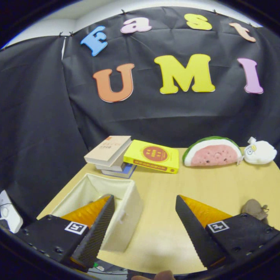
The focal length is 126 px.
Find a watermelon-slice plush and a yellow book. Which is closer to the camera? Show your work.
Watermelon-slice plush: at (213, 152), depth ≈ 52.5 cm
Yellow book: at (152, 156), depth ≈ 61.3 cm
Compare the depths: 52.5 < 61.3
Closer: watermelon-slice plush
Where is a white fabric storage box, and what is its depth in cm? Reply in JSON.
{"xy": [125, 211], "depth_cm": 26.9}
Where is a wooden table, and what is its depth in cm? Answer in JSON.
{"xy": [207, 187], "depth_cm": 45.6}
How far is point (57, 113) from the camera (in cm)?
80.3
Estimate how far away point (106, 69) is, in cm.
74.0
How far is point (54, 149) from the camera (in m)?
0.804
